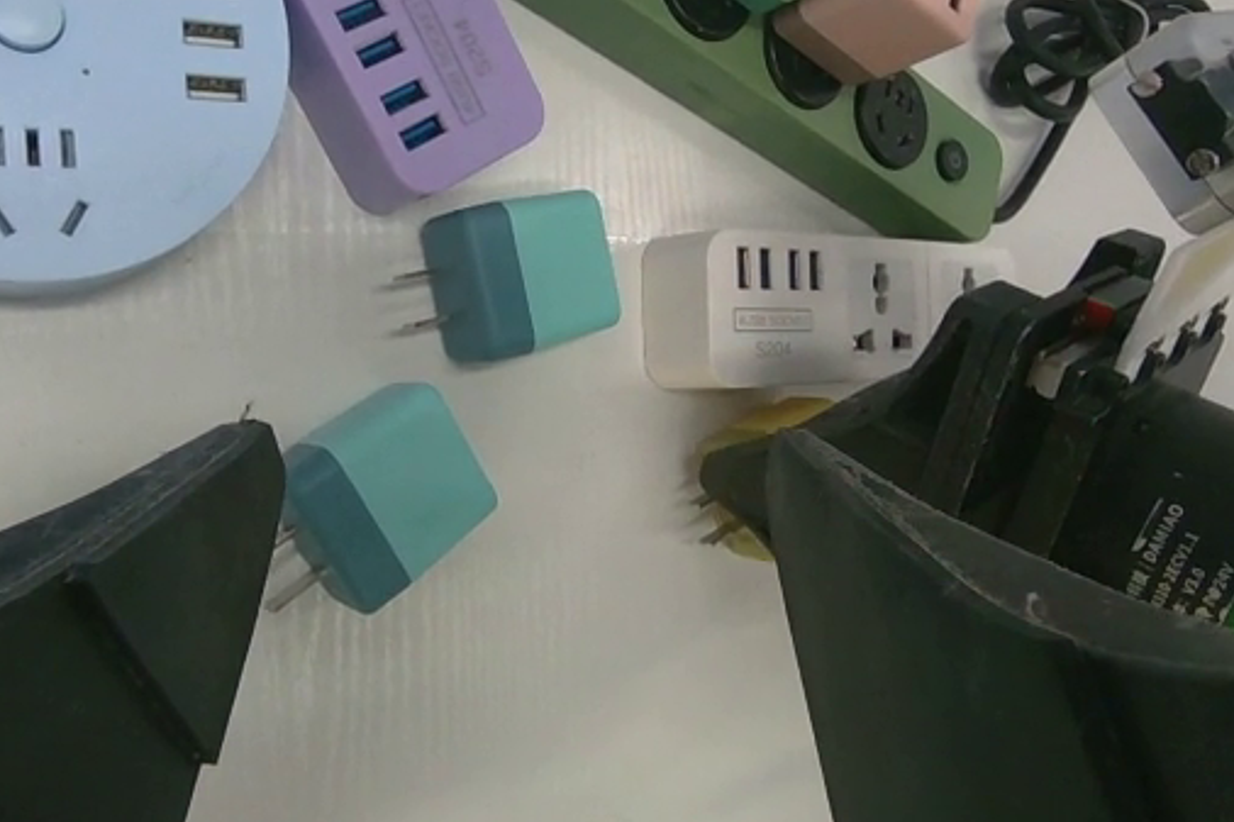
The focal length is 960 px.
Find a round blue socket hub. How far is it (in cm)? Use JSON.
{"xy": [23, 15], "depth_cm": 18.9}
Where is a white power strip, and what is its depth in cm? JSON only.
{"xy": [749, 308], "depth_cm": 29.0}
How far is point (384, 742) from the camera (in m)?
0.26
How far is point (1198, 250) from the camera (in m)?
0.19
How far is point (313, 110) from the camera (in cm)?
24.4
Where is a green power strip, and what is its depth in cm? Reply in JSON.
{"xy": [891, 150], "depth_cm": 32.8}
